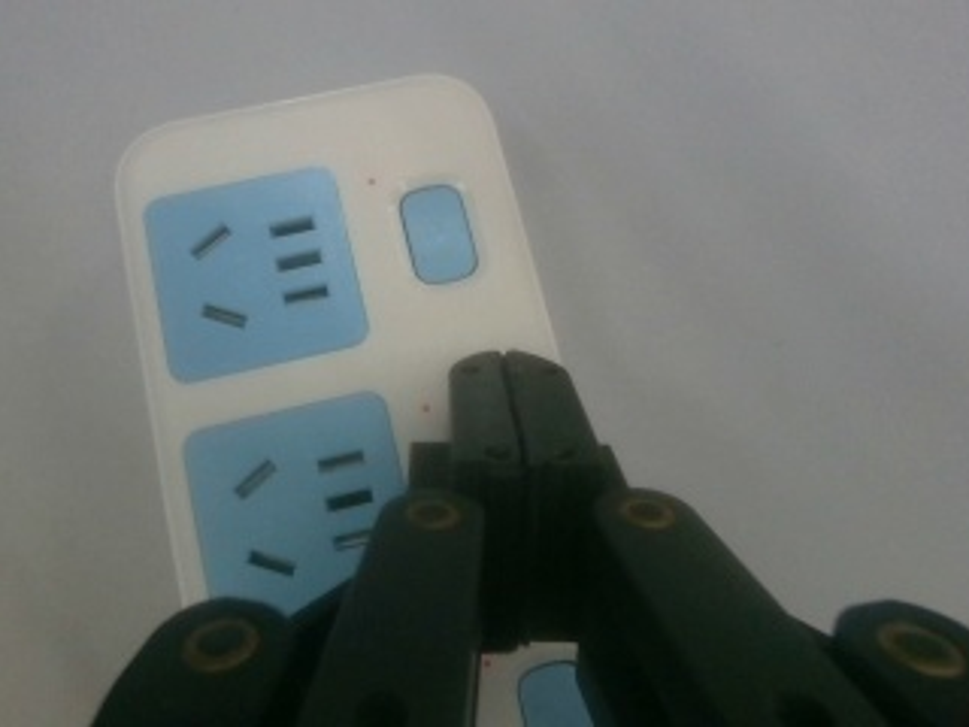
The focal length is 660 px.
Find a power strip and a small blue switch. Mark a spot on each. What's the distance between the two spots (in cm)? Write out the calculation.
Power strip: pixel (325, 249), depth ≈ 11.6 cm
Small blue switch: pixel (434, 216), depth ≈ 11.8 cm
Difference in the image plane ≈ 2.0 cm
Depth difference = 11.8 − 11.6 = 0.2 cm
Total distance = √(difference in the image plane² + depth difference²) = √(2.0² + 0.2²) = 2.0 cm
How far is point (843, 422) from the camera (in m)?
0.145
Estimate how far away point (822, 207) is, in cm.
15.3
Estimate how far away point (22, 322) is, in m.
0.140
